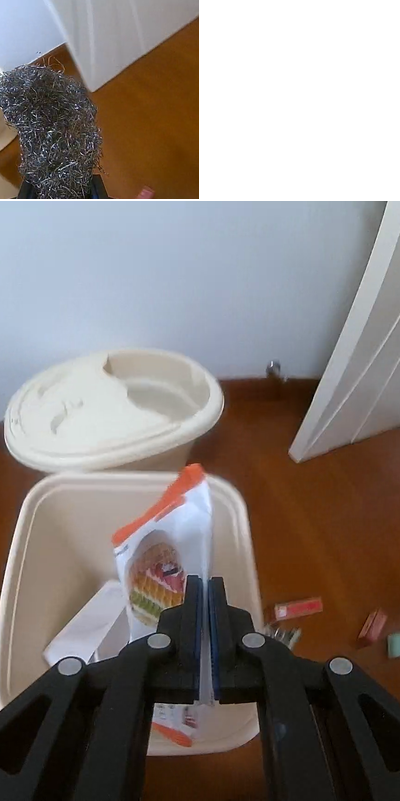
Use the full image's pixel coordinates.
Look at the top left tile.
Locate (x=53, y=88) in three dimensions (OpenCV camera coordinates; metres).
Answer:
(-0.025, -0.006, 0.117)

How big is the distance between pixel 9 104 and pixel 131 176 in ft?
1.707

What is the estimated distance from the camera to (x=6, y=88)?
0.365 ft

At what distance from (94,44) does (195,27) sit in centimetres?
55.0

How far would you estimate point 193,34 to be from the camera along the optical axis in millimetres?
906

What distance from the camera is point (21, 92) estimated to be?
111mm

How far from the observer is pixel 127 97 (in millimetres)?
758

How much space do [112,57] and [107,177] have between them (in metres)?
0.415

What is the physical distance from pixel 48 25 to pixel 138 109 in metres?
0.493

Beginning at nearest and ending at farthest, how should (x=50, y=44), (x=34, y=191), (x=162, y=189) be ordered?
(x=34, y=191), (x=162, y=189), (x=50, y=44)

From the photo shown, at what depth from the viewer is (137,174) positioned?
567mm

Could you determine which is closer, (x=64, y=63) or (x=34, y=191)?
(x=34, y=191)

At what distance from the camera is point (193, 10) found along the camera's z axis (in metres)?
0.933

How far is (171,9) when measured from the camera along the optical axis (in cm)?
83.7

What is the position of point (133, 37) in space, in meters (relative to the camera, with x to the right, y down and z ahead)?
(0.131, -0.230, 0.792)

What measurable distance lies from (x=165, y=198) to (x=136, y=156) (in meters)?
0.151

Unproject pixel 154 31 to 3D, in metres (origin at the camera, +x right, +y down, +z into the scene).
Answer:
(0.228, -0.275, 0.845)

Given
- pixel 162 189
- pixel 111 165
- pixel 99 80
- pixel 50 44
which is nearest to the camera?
pixel 162 189

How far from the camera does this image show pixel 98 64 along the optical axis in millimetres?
759

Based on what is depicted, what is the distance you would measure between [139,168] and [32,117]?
20.55 inches

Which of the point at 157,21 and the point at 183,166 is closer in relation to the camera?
the point at 183,166

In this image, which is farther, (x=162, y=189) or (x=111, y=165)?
(x=111, y=165)

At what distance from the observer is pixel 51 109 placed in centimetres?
11.2
